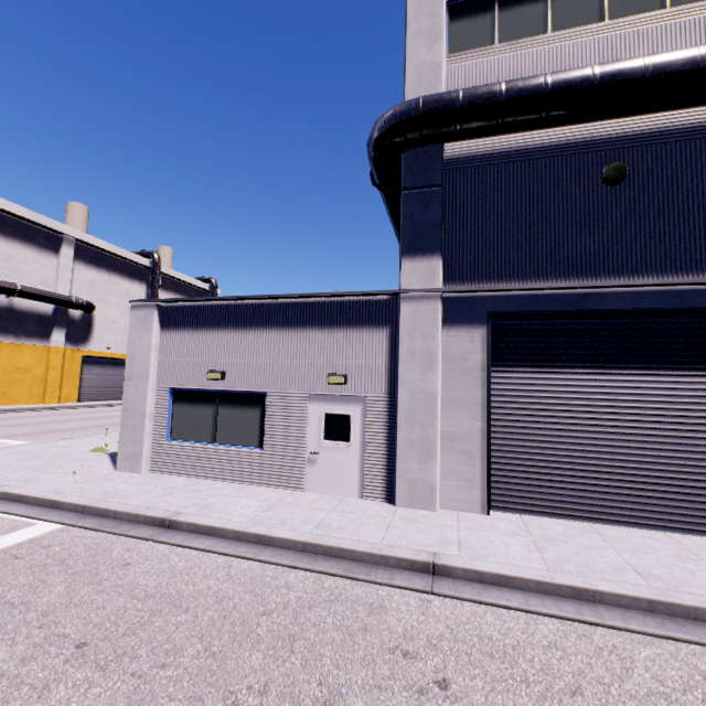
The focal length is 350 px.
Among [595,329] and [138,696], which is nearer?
[138,696]

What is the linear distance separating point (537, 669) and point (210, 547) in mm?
5033

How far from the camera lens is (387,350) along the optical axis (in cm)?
852

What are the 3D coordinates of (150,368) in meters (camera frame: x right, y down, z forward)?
(-5.78, 0.46, 10.09)

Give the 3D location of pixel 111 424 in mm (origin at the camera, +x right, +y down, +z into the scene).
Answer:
(-14638, 4321, 21438)

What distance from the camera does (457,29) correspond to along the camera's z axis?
8.91 m

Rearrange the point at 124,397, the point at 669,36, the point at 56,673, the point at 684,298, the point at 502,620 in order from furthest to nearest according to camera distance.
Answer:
the point at 124,397 → the point at 669,36 → the point at 684,298 → the point at 502,620 → the point at 56,673

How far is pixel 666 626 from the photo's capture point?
4.47m

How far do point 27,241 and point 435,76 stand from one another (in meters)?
35.4

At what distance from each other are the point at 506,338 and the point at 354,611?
6.19m

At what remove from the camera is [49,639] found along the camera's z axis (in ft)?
13.1

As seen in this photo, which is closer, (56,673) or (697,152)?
(56,673)

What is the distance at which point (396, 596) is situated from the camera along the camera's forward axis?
16.5ft

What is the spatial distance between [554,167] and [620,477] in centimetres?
682

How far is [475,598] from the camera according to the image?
493 centimetres

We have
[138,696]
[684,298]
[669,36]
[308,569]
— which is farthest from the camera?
[669,36]

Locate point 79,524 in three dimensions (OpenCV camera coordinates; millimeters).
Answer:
(-5336, 3352, 6898)

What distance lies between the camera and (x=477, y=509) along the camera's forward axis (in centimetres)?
768

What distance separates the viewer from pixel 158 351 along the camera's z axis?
10.3 meters

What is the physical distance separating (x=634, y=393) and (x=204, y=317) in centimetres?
1057

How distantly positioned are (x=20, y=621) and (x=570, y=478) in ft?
30.4

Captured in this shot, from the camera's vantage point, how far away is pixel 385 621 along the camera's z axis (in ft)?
14.7

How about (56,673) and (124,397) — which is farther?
(124,397)
